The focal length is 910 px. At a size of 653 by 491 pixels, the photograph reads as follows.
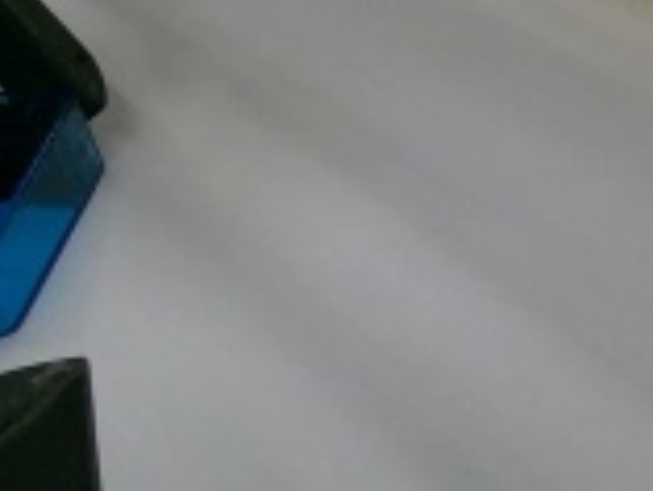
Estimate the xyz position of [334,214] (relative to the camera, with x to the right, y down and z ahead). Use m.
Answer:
(0.003, -0.007, 0.210)

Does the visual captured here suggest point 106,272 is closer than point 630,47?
Yes

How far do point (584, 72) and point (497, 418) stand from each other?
11.1 cm

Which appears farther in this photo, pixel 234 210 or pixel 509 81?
pixel 509 81

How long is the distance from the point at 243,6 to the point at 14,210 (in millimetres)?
109

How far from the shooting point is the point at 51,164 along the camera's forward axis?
0.21 m

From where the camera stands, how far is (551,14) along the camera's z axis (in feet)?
0.84

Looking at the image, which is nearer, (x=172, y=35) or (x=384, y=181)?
(x=384, y=181)

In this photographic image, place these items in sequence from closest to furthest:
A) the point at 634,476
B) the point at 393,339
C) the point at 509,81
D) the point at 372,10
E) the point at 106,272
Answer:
1. the point at 634,476
2. the point at 393,339
3. the point at 106,272
4. the point at 509,81
5. the point at 372,10

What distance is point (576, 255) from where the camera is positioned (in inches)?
7.59

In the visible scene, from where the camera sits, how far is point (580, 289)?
0.19 metres

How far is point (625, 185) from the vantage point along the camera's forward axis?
206mm

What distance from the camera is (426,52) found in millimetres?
251

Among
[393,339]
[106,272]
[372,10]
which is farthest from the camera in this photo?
[372,10]

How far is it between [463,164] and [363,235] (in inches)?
1.27

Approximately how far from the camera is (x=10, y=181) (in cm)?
21.6

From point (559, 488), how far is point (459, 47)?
13.7 centimetres

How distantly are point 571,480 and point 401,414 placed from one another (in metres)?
0.03

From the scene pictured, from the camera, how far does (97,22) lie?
27.9cm

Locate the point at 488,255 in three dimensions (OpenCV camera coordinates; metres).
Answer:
(0.036, 0.002, 0.195)

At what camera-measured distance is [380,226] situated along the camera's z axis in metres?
0.21

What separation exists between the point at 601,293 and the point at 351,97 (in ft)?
0.29

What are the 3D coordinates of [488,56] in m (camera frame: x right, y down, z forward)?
(0.045, -0.051, 0.247)
